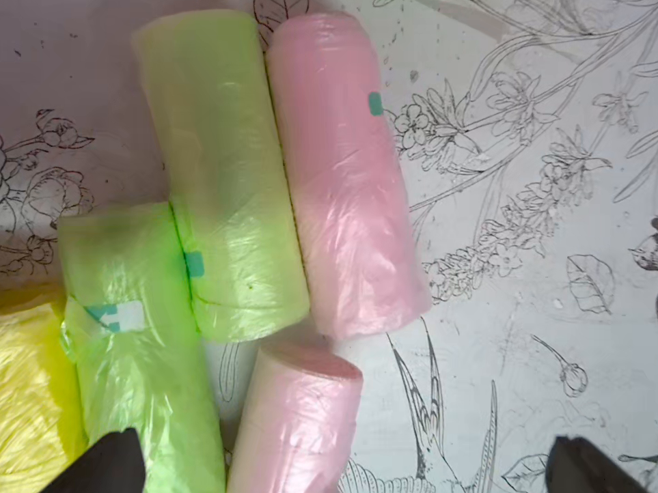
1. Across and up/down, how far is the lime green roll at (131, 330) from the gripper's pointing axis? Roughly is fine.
Left: 8 centimeters / down: 3 centimeters
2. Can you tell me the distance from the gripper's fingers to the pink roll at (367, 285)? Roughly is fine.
Roughly 12 centimeters
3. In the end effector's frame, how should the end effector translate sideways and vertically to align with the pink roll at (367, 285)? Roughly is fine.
Right: 1 centimeter / down: 4 centimeters
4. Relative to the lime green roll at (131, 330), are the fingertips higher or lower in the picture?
Lower
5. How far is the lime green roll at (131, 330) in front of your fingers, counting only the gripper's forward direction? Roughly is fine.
Roughly 8 centimeters
